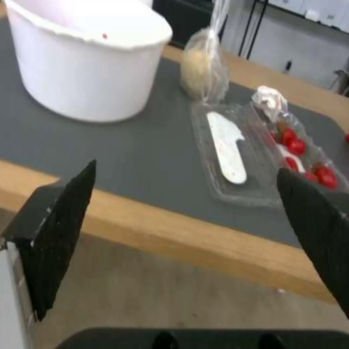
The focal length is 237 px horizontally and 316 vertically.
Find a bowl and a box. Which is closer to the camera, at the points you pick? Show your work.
Bowl: pixel (85, 68), depth ≈ 25.7 cm
Box: pixel (245, 150), depth ≈ 36.8 cm
Depths: 25.7 < 36.8
Closer to the camera: bowl
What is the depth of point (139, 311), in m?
0.952
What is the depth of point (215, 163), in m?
0.331
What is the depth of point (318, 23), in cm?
251.0
